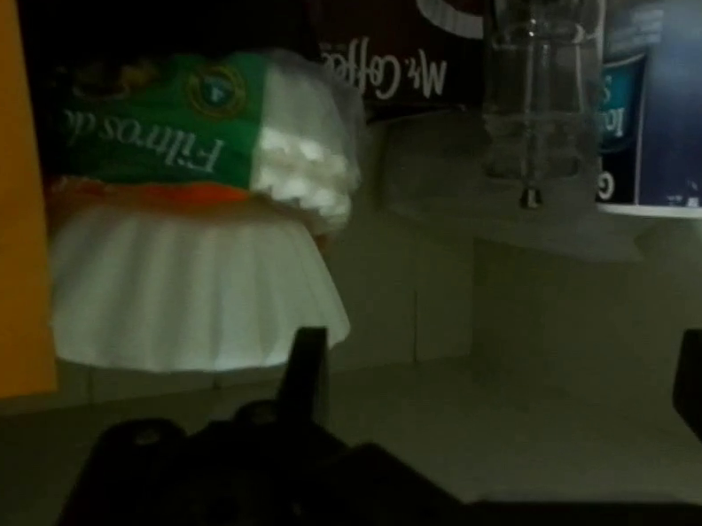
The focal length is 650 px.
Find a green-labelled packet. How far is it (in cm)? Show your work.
Location: (162, 120)
Edge pixels: (62, 114), (260, 122)
Span in pixels = sqrt((260 - 62)**2 + (122 - 114)**2) = 198 px
Actual span ~ 5.8 cm
Depth = focal length * actual span / span in pixels = 650 * 5.8 / 198 = 19.0 cm
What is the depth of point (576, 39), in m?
0.356
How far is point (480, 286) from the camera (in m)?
0.540
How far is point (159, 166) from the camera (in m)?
0.192
